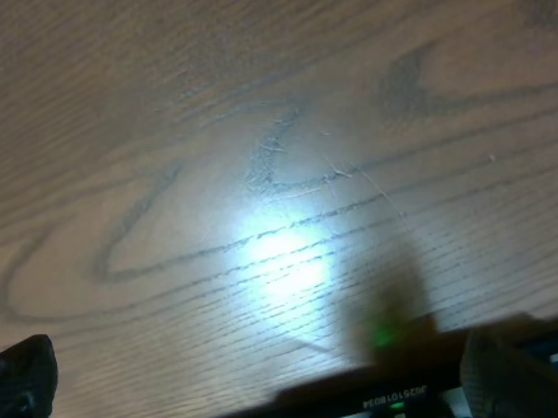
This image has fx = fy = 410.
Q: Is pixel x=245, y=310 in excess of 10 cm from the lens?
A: yes
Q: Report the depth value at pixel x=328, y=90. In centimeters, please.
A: 23.9 cm or so.
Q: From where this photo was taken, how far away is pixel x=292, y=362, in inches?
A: I'd estimate 12.2 in.
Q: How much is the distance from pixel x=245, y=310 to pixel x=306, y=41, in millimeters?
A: They're about 184 mm apart.
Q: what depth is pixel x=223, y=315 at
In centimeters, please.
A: It's 30.0 cm away.
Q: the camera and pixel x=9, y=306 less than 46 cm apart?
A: yes
